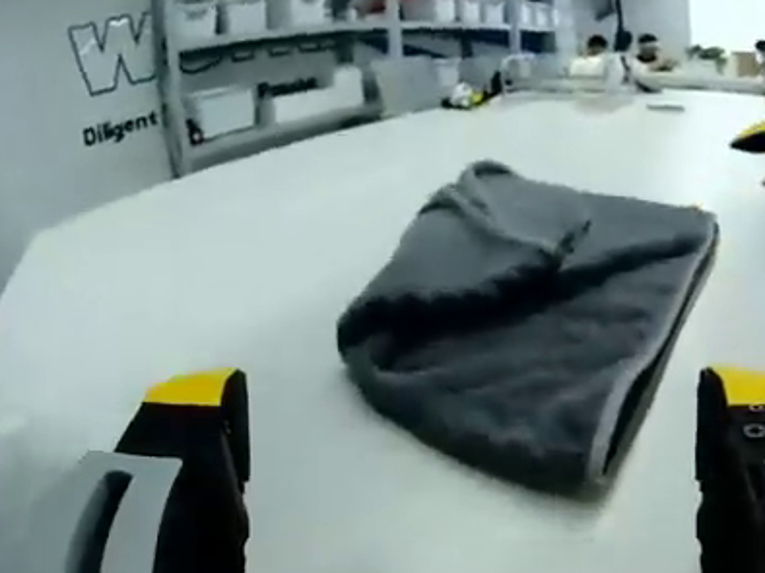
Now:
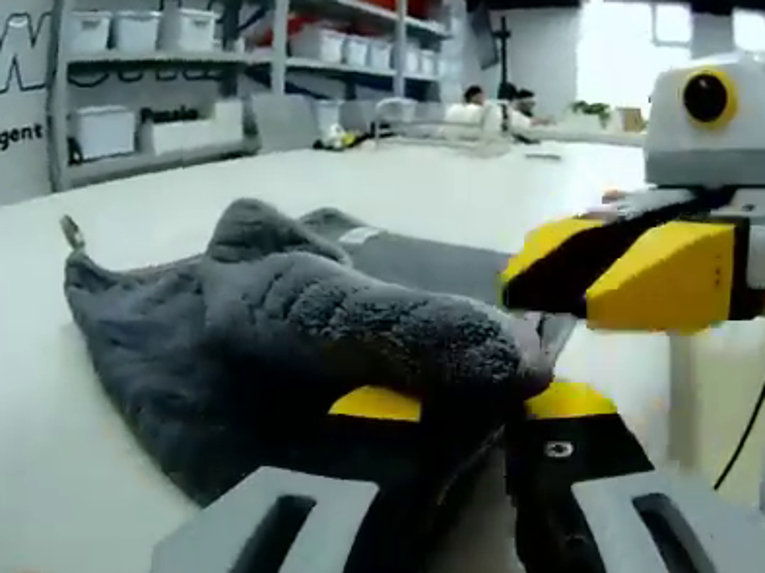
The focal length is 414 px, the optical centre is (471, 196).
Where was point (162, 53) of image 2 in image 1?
[273, 31]
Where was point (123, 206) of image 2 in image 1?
[266, 179]
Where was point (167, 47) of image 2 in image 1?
[278, 25]
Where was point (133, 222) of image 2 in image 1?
[282, 193]
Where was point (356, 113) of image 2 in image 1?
[474, 70]
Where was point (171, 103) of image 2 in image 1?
[288, 77]
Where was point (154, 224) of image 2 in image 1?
[305, 193]
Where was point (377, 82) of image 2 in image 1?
[493, 37]
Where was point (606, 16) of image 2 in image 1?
out of view
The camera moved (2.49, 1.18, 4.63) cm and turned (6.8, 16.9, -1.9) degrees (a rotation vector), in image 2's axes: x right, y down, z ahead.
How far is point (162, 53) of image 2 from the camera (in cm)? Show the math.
Same point in image 1: (273, 31)
Lens distortion: too large to triangulate
Depth by eye ~ 166.6 cm
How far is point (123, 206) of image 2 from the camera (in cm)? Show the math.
Same point in image 1: (266, 179)
Lens distortion: too large to triangulate
Depth by eye ~ 54.9 cm
